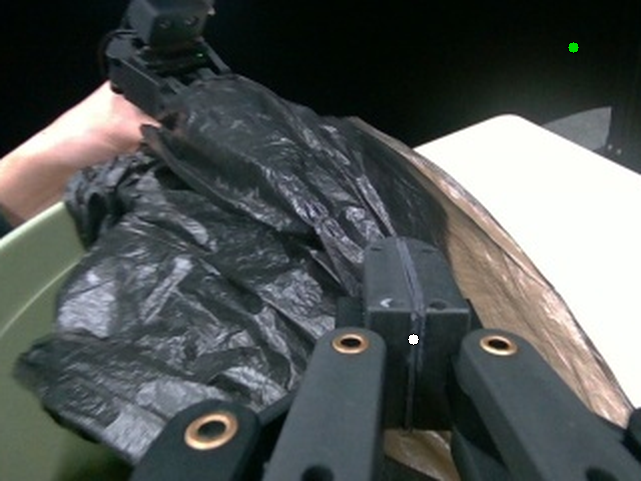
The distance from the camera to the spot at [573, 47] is 1.256 m.
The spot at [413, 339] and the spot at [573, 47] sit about 1.523 m from each other.
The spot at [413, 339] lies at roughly 0.077 m from the camera.
